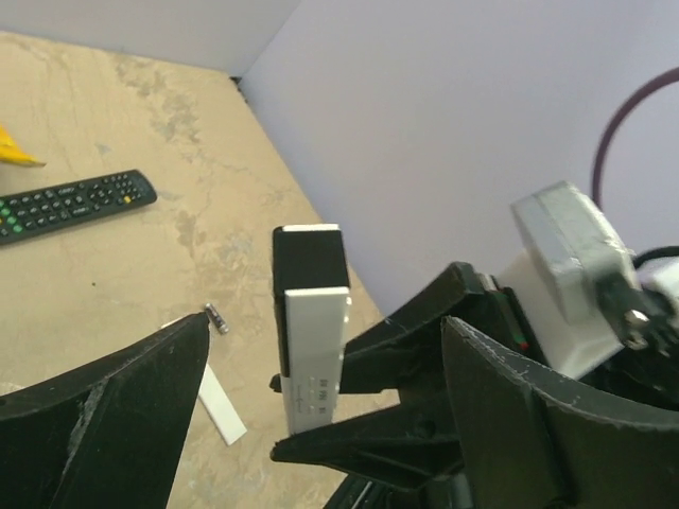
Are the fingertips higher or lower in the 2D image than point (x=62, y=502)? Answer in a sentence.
The fingertips are higher in the 2D image.
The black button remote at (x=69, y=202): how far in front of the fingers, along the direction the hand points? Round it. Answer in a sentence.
The forward offset of the black button remote at (x=69, y=202) from the gripper's fingertips along the approach axis is 25 centimeters.
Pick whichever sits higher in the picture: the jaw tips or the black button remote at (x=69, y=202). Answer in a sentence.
In the picture, the black button remote at (x=69, y=202) appears higher than the jaw tips.
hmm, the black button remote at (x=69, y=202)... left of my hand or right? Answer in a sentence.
To center on the black button remote at (x=69, y=202), the arm must translate left.
